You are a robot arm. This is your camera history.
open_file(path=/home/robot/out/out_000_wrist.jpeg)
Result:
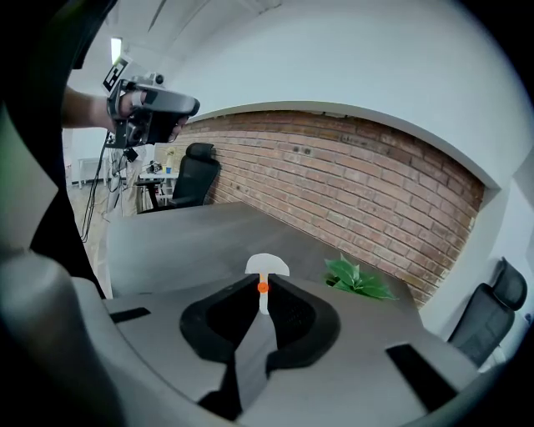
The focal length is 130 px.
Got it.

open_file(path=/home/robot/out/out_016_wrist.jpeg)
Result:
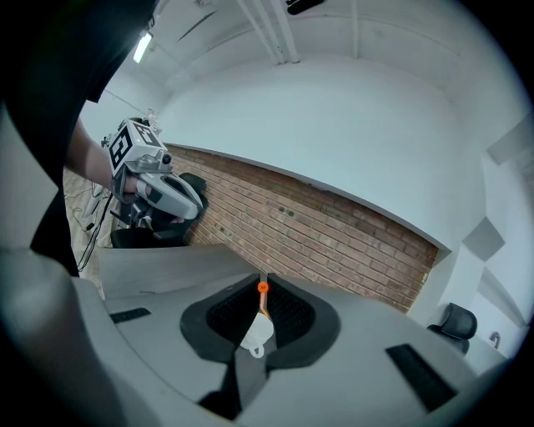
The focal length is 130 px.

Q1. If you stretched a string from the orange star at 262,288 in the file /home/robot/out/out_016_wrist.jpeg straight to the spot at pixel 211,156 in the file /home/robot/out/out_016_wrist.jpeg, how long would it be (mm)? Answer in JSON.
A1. {"answer_mm": 1382}

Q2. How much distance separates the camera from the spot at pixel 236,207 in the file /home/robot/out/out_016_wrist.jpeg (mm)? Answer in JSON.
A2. {"answer_mm": 982}

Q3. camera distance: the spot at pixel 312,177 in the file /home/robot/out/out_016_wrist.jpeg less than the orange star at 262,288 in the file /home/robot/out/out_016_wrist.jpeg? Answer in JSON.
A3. {"answer": false}

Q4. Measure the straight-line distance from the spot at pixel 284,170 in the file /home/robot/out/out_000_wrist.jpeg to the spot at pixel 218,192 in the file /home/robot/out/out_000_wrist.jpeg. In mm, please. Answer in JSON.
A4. {"answer_mm": 677}

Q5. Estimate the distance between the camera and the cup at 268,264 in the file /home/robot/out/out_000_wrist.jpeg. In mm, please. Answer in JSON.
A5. {"answer_mm": 302}

